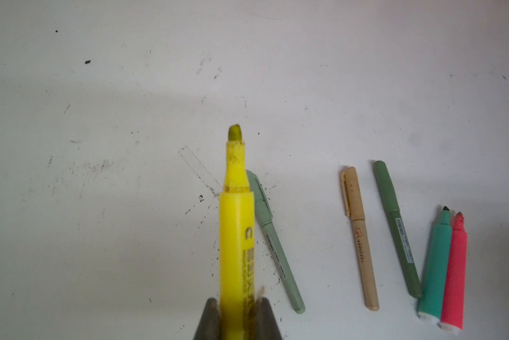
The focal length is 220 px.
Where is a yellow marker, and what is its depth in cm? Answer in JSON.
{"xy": [237, 196], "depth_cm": 7.4}
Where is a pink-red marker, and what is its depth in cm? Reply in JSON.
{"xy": [455, 281], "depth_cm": 21.4}
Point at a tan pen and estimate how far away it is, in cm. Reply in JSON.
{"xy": [352, 201], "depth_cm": 23.5}
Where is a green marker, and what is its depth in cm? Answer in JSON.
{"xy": [385, 185], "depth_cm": 24.7}
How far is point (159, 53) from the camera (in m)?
0.30
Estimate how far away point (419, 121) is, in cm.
29.6
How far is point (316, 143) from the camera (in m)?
0.27
